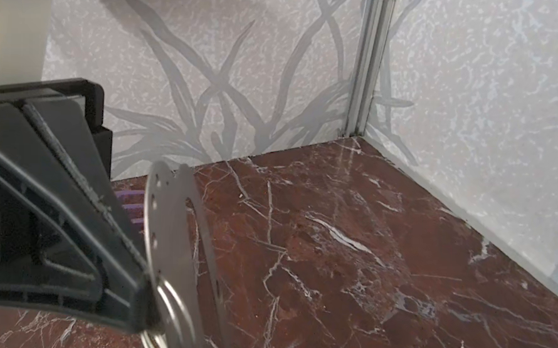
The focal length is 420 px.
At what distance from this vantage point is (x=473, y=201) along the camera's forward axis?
0.79 meters

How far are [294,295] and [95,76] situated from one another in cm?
43.9

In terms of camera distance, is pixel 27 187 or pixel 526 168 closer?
pixel 27 187

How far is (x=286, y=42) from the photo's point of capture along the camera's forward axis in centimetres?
80.4

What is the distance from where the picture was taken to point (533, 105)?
0.68 metres

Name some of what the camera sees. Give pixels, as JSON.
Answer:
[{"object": "keyring", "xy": [165, 325]}]

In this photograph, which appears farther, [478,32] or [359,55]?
[359,55]

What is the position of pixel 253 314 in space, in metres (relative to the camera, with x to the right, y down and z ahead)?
(-0.037, 0.159, 0.548)

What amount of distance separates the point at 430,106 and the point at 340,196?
0.21m

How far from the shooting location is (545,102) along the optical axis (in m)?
0.67

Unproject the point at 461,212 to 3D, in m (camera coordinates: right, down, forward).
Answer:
(0.256, 0.049, 0.764)

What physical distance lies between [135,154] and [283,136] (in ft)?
1.02

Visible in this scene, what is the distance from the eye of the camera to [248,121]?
0.86 meters

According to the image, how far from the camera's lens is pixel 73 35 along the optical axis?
60.4 centimetres

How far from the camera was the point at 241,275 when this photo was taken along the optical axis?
59.1cm

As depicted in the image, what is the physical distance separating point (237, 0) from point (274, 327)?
0.48 metres

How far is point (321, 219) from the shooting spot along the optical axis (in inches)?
27.73
